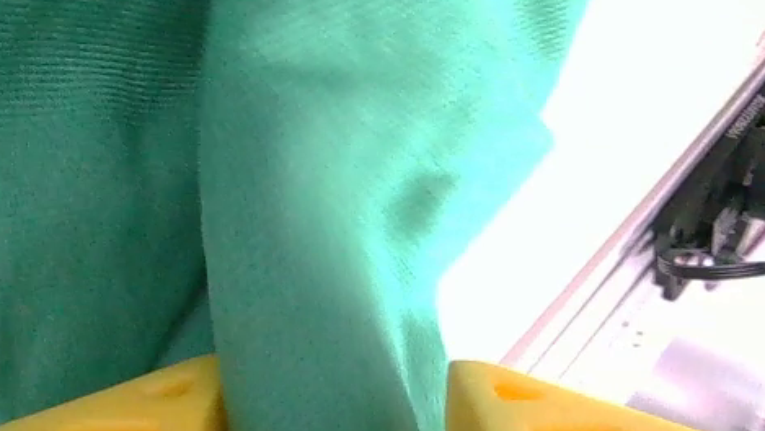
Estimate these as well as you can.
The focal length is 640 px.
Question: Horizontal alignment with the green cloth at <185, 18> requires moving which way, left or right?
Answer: left

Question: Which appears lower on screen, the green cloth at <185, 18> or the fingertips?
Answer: The fingertips

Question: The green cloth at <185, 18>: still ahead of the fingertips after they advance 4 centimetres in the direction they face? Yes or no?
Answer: Yes

